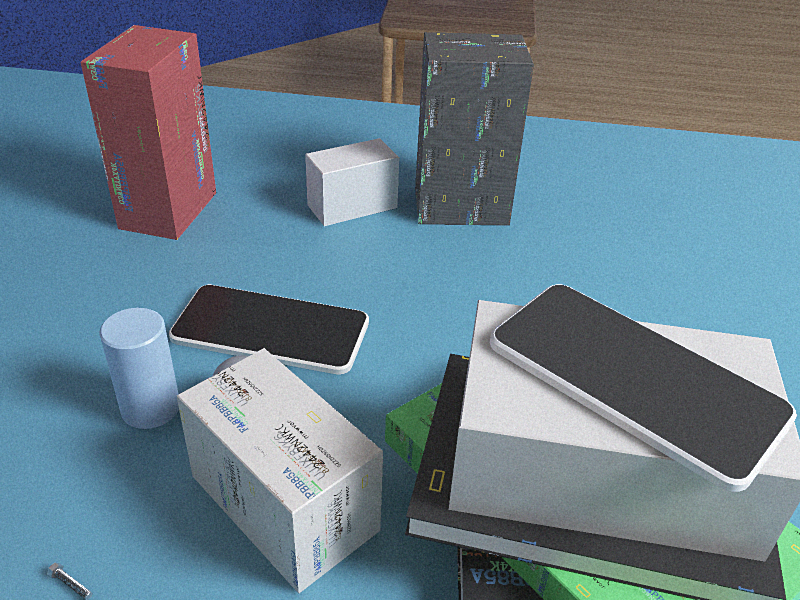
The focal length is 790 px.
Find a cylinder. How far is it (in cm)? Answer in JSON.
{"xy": [140, 367], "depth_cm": 53.2}
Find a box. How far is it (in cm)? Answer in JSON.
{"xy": [152, 129], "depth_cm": 67.9}
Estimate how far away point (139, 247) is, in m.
0.740
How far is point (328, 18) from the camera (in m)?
3.298
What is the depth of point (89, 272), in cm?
70.8
